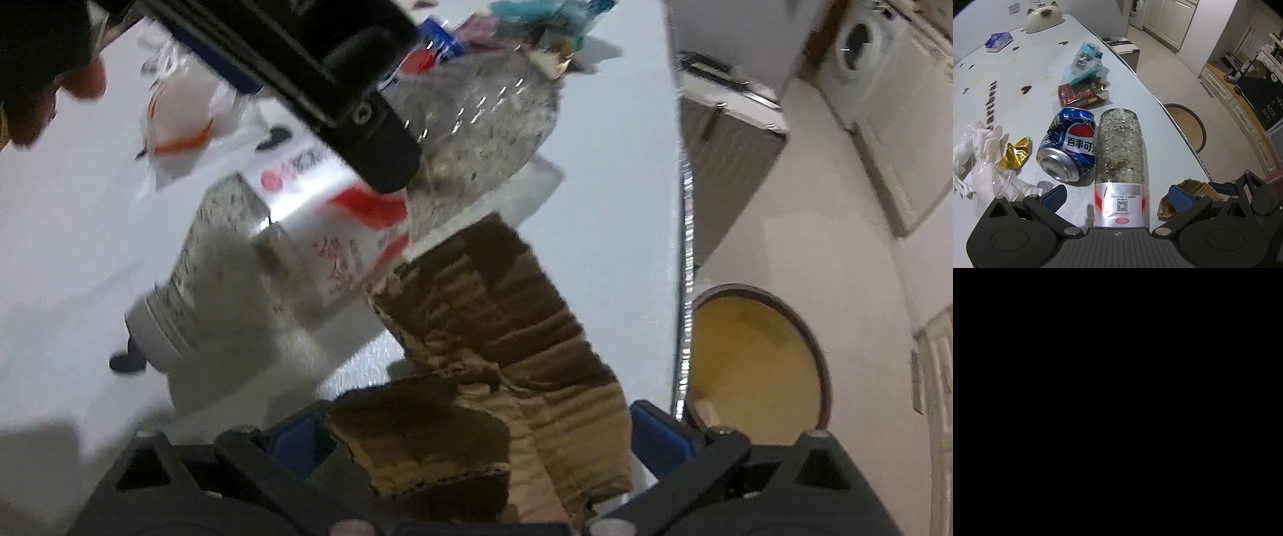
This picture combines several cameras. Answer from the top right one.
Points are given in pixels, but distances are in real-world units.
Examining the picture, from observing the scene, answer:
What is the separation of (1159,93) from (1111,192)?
4.587ft

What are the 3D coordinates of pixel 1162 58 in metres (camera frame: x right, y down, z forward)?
(0.575, -1.183, 1.658)

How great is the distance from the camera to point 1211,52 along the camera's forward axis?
1216 mm

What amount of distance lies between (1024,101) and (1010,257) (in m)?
0.322

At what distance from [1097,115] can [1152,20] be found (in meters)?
2.493

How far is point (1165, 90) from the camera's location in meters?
1.392

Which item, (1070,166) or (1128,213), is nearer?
(1128,213)

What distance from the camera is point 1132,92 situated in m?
0.304

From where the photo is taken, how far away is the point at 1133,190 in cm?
16.4

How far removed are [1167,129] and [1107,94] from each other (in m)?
0.127

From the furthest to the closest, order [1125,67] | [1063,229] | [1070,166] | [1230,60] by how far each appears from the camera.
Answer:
[1230,60], [1125,67], [1070,166], [1063,229]

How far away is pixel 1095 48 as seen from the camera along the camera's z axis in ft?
0.859

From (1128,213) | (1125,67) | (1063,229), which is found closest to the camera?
(1063,229)

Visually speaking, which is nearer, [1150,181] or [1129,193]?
[1129,193]

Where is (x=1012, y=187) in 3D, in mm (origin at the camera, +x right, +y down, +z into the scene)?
(-158, 56, 189)

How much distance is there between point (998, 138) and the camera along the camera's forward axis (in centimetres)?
21.4

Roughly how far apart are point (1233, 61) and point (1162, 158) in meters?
1.929

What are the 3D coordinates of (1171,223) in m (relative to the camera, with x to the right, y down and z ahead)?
(0.026, 0.035, 0.065)

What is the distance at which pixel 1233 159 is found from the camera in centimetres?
116.3

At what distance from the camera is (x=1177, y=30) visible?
145.5 cm

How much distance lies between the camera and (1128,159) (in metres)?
0.179

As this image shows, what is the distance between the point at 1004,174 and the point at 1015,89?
22.0 cm
